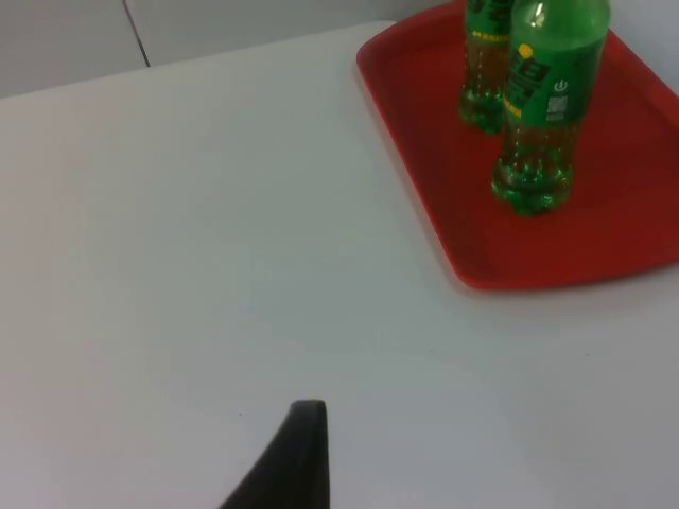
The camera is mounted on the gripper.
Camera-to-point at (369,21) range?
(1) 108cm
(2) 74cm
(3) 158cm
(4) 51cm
(2)
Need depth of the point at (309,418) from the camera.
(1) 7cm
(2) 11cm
(2)
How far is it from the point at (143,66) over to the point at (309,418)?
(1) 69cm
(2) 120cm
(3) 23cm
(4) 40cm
(1)
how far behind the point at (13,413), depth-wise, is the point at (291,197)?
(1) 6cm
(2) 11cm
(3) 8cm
(2)
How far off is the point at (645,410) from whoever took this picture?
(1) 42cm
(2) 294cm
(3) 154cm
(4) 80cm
(1)
